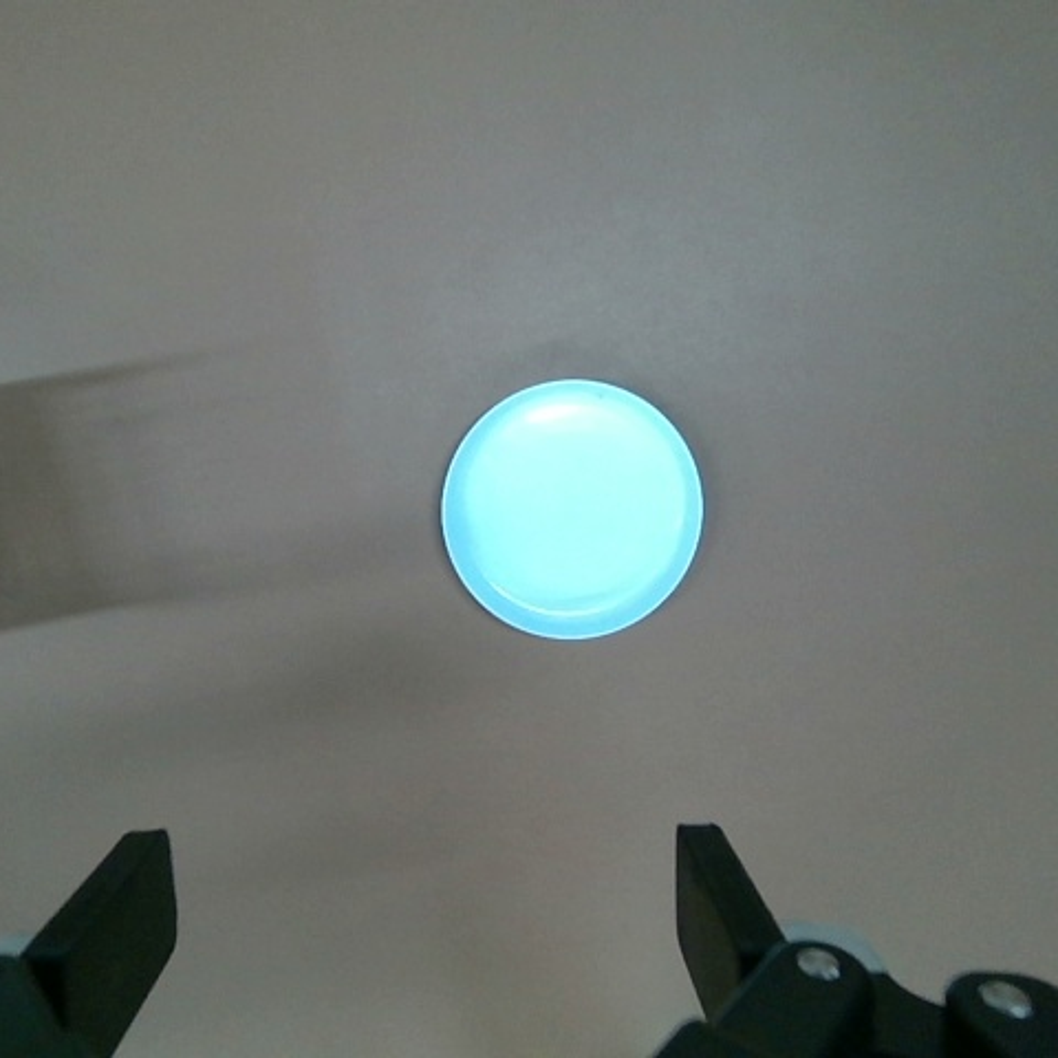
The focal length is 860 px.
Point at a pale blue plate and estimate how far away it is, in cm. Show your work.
Position in the image: (571, 510)
Edges: (441, 509), (704, 509)
Apparent span = 704 − 441 = 263 px
True span ≈ 18.7 cm
Distance = focal length × true span / apparent span = 860 × 18.7 / 263 = 61.1 cm
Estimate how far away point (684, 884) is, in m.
0.143
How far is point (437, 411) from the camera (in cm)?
60.4
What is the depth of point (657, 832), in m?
0.654
